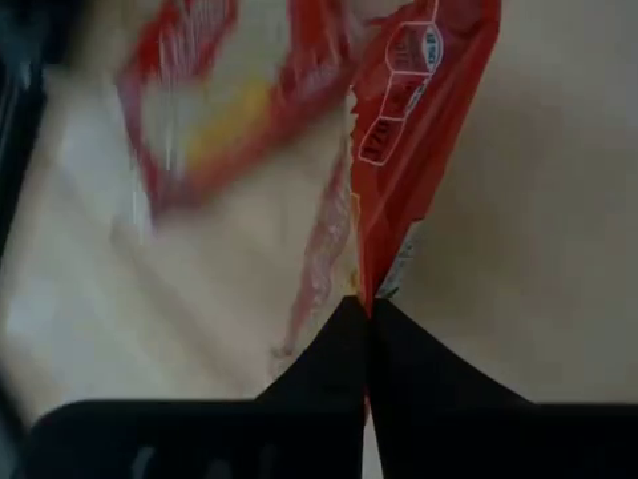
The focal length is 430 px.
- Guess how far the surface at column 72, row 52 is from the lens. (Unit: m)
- 0.304 m
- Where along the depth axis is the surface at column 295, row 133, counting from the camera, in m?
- 0.209 m
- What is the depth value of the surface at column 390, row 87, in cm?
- 10.3 cm
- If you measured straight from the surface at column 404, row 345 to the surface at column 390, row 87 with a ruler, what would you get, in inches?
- 2.4 in
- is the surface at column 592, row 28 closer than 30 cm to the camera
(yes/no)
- Yes
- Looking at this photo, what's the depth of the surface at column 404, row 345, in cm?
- 7.6 cm
